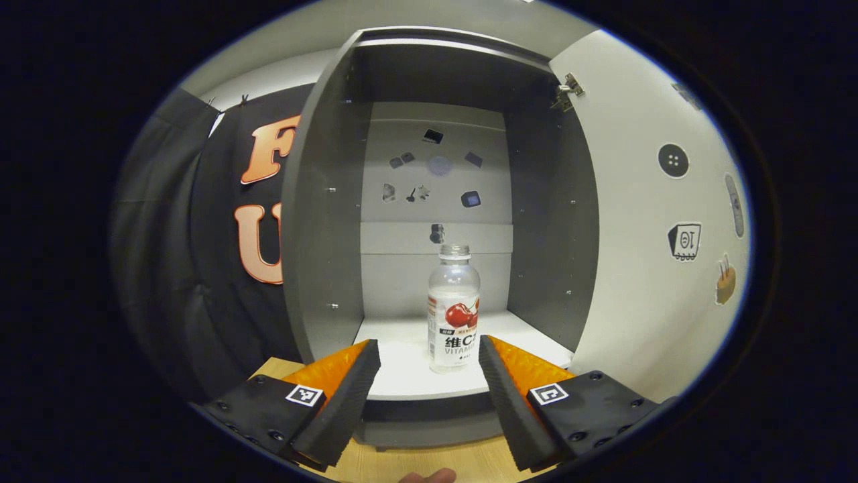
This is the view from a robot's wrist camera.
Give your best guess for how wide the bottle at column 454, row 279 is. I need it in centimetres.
roughly 5.8 centimetres
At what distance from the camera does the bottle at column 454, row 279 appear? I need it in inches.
roughly 9.3 inches
